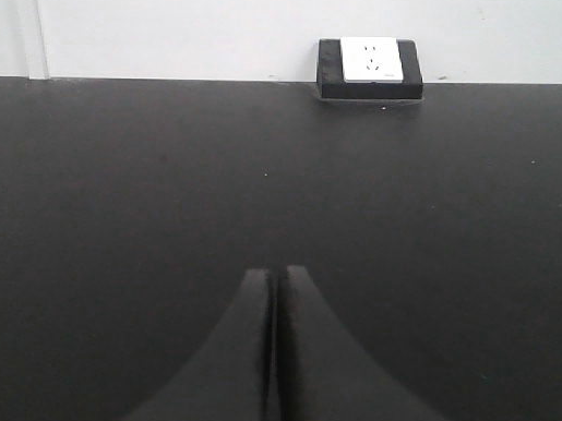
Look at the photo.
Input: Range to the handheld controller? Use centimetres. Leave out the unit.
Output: No handheld controller visible.
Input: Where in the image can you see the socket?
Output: (370, 64)
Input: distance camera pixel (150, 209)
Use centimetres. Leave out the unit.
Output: 47.7
